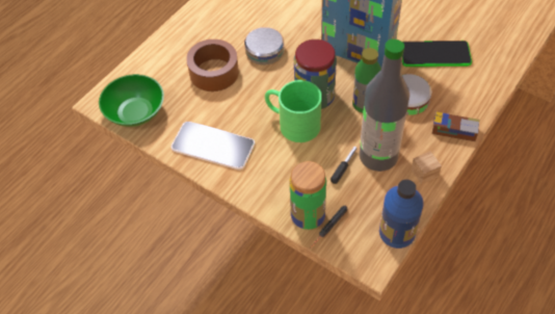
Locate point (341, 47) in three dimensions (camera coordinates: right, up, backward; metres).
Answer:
(0.135, 0.231, -1.464)

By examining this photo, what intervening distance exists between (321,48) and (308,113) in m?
0.135

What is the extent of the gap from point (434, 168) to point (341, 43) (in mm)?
352

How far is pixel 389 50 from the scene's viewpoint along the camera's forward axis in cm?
109.0

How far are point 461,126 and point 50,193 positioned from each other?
140.6 centimetres

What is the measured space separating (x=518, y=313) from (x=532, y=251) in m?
0.209

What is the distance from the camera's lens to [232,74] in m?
1.434

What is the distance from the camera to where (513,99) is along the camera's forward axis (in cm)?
238.5

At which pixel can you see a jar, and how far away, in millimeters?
(317, 68), 1305 millimeters

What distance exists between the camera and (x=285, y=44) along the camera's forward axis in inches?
59.77

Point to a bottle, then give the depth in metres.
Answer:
(385, 111), 1.173 metres

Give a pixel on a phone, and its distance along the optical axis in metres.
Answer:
(213, 146), 1.358 metres

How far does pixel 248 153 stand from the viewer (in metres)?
1.345

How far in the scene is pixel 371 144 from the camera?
1.260 meters

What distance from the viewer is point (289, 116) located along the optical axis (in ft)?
4.290

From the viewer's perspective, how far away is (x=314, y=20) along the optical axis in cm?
155.7

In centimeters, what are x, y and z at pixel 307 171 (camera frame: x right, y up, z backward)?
(5.0, -2.3, -116.5)
